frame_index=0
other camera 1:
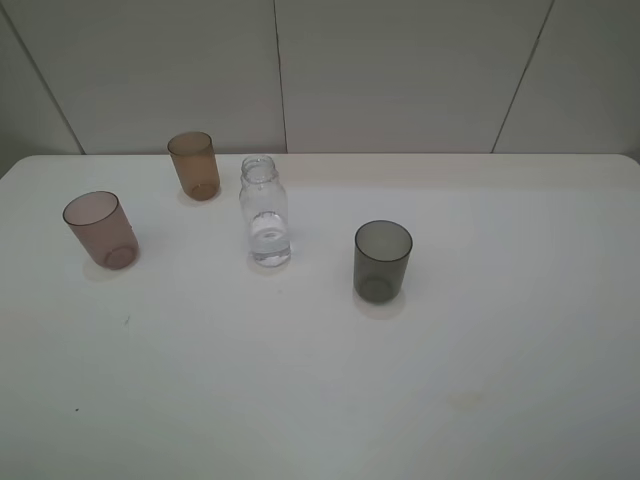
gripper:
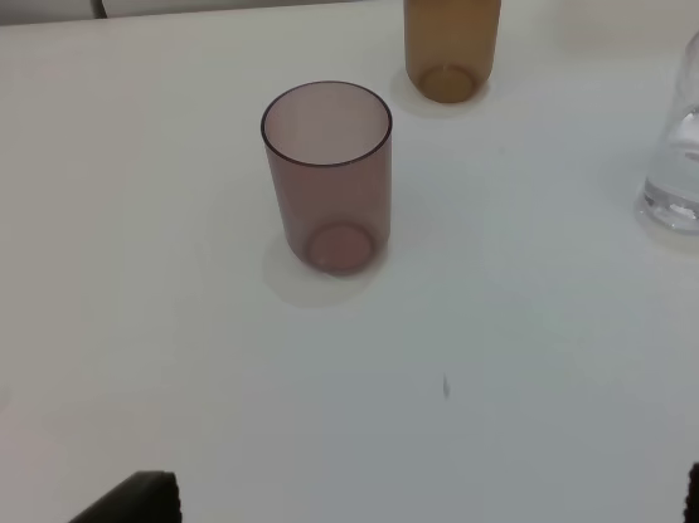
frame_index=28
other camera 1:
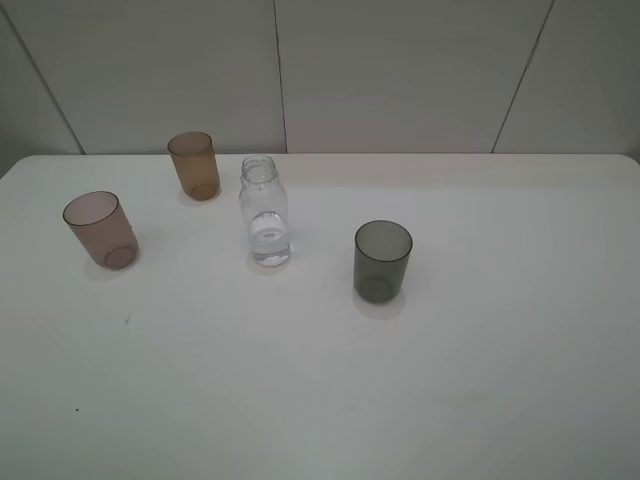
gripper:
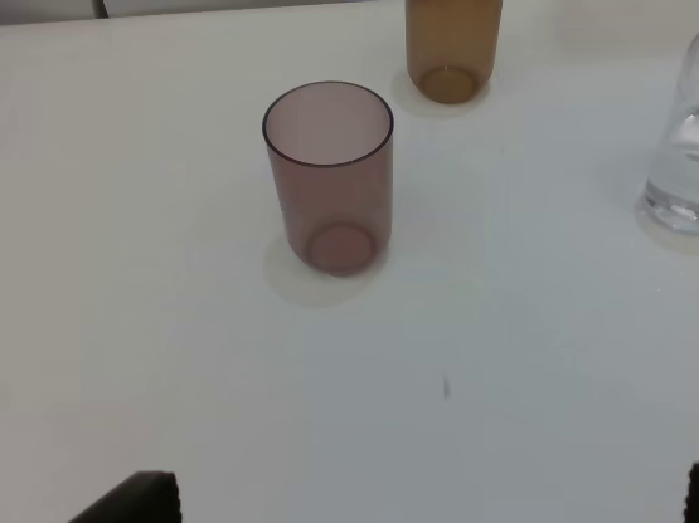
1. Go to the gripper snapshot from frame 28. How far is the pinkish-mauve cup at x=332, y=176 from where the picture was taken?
14.8 inches
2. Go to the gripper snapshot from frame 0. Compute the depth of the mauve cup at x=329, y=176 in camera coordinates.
14.8 inches
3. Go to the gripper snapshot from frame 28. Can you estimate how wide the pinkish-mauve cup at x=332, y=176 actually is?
2.4 inches
